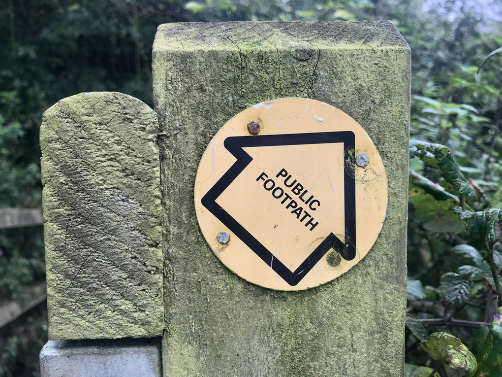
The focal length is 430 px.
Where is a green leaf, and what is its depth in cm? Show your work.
Pixel: (442, 164)
Endpoints: (411, 140), (475, 195)
Size in pixels = √((475 − 411)² + (195 − 140)²) = 84 px
Actual size ≈ 4.0 cm
Depth = focal length × actual size ÷ size in pixels = 430 × 4.0 ÷ 84 = 20.5 cm
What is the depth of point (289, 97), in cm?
17.1
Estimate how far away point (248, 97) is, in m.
0.17
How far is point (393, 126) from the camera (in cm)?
17.3
